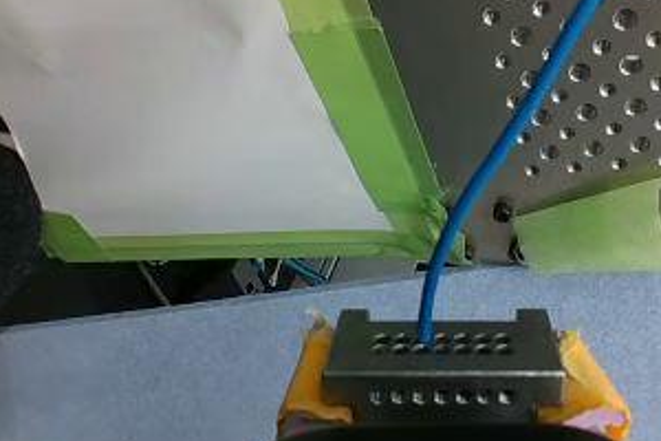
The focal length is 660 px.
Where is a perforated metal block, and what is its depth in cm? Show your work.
Position in the image: (477, 378)
Endpoints: (327, 367), (560, 367)
Size in pixels = 560 - 327 = 233 px
Real size: about 3.9 cm
Depth = focal length * real size / size in pixels = 660 * 3.9 / 233 = 11.0 cm
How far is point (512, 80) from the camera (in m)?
0.286
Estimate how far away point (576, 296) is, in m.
0.388
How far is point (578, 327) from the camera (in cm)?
40.3
